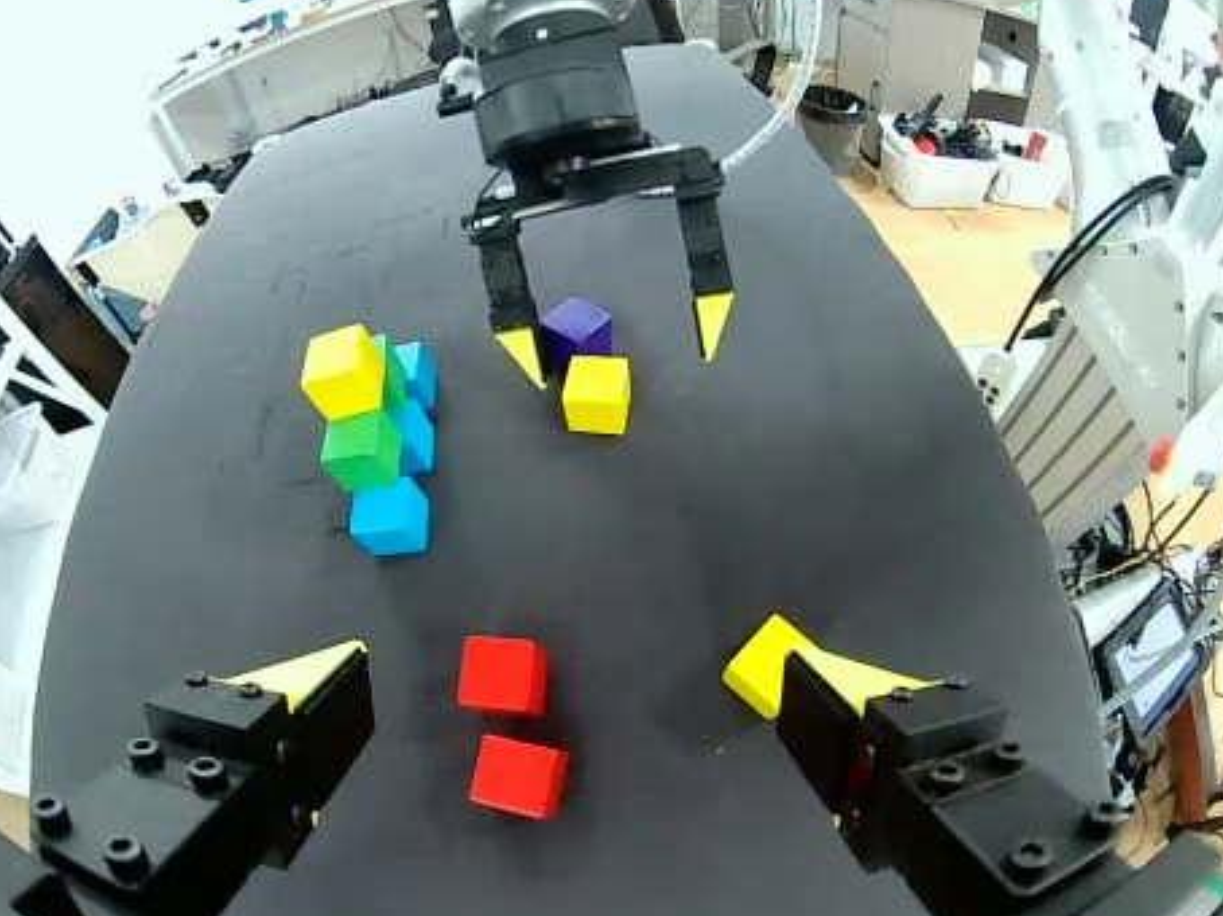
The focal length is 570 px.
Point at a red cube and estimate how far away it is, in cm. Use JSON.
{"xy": [521, 777], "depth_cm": 19.3}
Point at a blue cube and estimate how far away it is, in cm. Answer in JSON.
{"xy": [389, 515], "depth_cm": 26.6}
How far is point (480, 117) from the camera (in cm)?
20.3
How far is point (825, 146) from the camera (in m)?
1.590
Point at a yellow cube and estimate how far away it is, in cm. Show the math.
Pixel: (596, 381)
Opposite edges: (595, 356), (595, 432)
Size in the image = 432 − 356 = 76 px
Actual size ≈ 4.0 cm
Distance from the camera = focal length × actual size / size in the image = 570 × 4.0 / 76 = 30.0 cm
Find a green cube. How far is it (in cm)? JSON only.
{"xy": [365, 445], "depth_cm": 25.3}
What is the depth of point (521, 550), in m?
0.279
